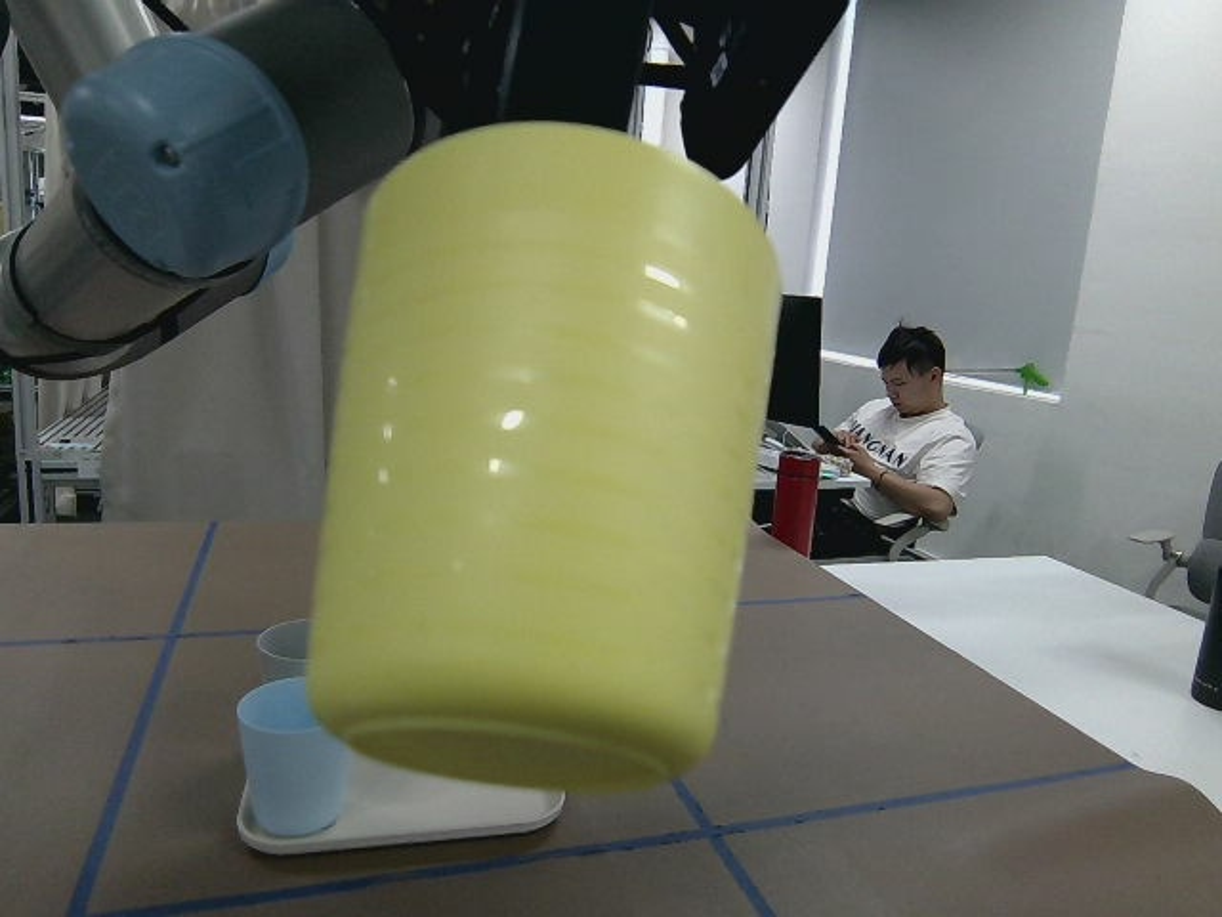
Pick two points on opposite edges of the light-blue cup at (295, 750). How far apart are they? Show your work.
Physical span ≈ 10.6 cm
Edges: (287, 678), (306, 833)
Span in pixels = √((306 − 287)² + (833 − 678)²) = 156 px
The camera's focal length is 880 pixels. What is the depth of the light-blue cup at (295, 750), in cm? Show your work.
Depth = focal length × physical span ÷ span in pixels = 880 × 10.6 ÷ 156 = 59.8 cm
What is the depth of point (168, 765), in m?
0.659
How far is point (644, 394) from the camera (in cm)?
15.2
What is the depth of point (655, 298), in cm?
15.7
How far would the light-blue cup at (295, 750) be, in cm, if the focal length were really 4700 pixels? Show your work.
Depth = focal length × physical span ÷ span in pixels = 4700 × 10.6 ÷ 156 = 319.4 cm
